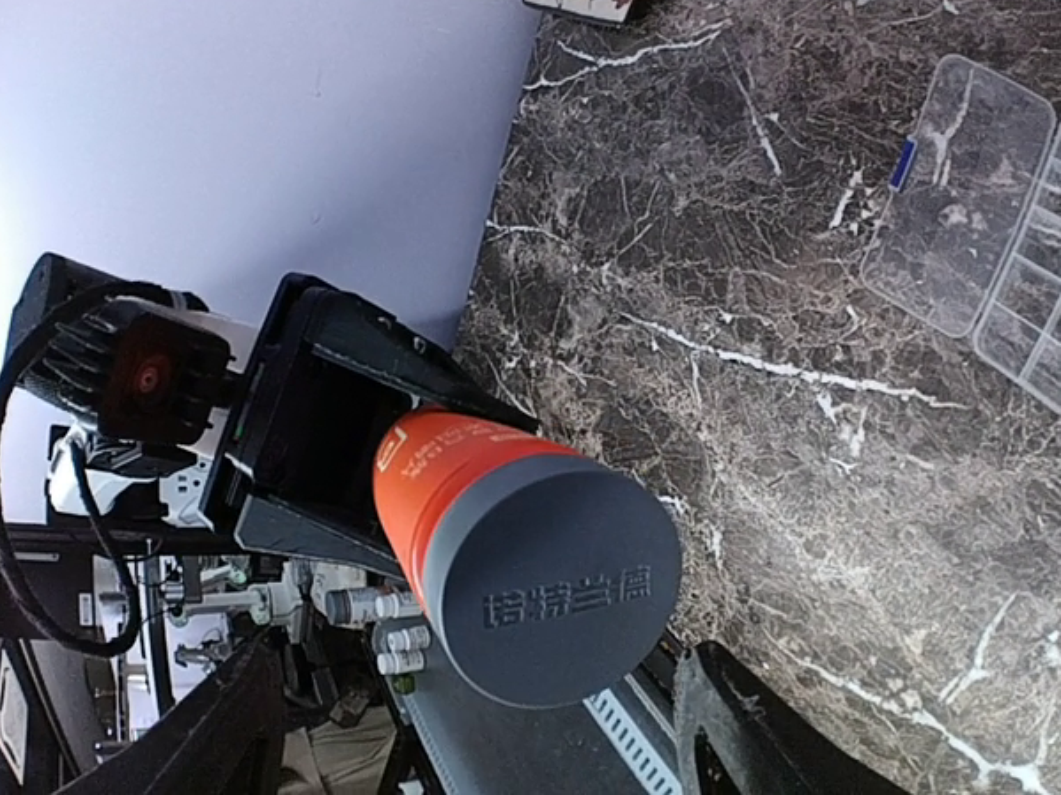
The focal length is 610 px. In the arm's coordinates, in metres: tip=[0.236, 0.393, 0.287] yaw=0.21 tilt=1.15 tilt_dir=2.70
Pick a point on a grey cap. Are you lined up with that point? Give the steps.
Grey cap: pixel (555, 560)
Going straight down, the gripper lands at: (637, 641)
Gap right in the image ≈ -0.004 m
Gap up in the image ≈ 0.018 m
Image right, in the arm's axes = (cos(yaw), sin(yaw)) = (cos(0.21), sin(0.21)) = (0.978, 0.208)
Image up, in the arm's axes = (-sin(yaw), cos(yaw)) = (-0.208, 0.978)
Move = gap right · image right + gap up · image up = -0.004 · (0.978, 0.208) + 0.018 · (-0.208, 0.978) = (-0.008, 0.017) m
Target = tip + move = (0.236, 0.393) + (-0.008, 0.017) = (0.228, 0.410) m
Length of the move = √((-0.008)² + 0.017²) = 0.019 m
Lined up (within 0.02 m)? 0.019 < 0.02, so yes
